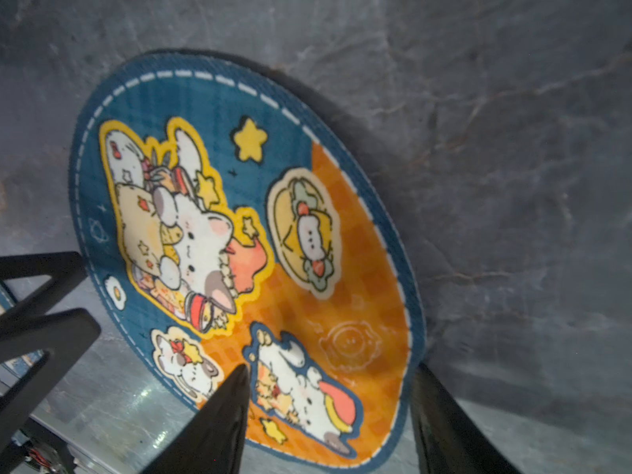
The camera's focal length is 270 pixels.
Say the depth of point (226, 58). In centimeters, please. -> 7.8 centimetres
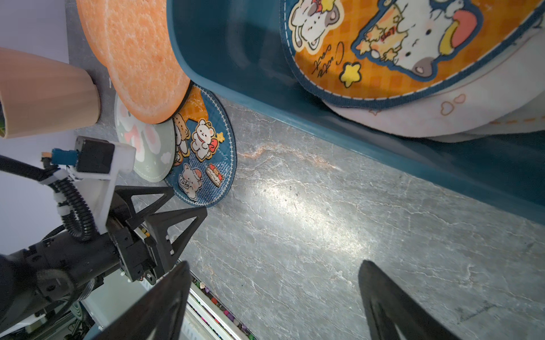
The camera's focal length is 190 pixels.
Say the depth of point (282, 246). In centimeters, please. -> 24.3 centimetres
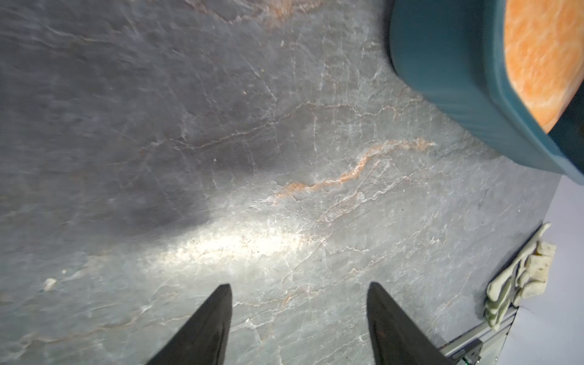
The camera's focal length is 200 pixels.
Say the depth of point (487, 313). In centimeters, please. -> 40.8 centimetres
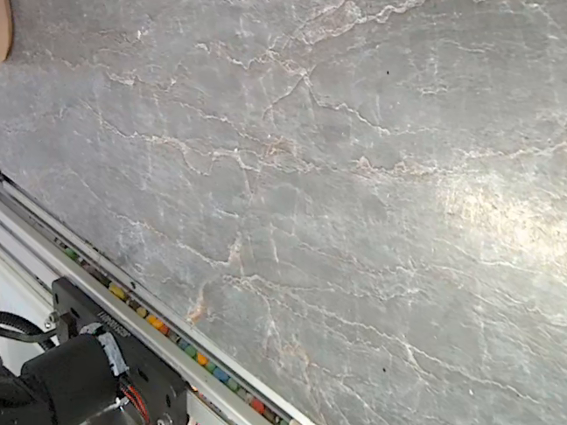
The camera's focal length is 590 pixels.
Say the depth of point (314, 108). In centimeters, please. -> 29.6 centimetres
